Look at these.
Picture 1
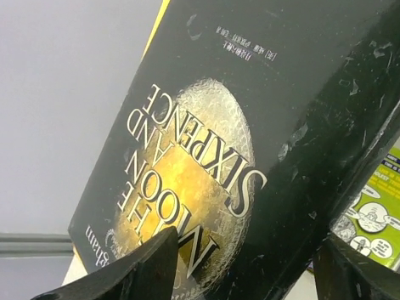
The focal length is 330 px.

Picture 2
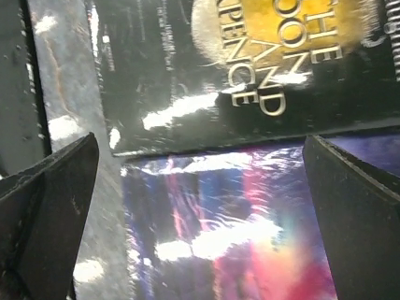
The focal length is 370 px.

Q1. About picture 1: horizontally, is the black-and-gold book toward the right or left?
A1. right

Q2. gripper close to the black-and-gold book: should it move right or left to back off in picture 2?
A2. left

